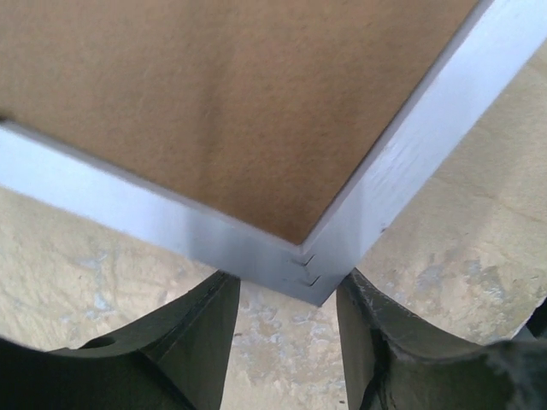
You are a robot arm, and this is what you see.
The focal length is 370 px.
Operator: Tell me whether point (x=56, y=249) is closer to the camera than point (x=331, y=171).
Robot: no
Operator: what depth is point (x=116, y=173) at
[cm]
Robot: 11.0
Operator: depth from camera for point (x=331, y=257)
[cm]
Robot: 12.2
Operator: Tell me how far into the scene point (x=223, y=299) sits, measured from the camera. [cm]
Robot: 11.2
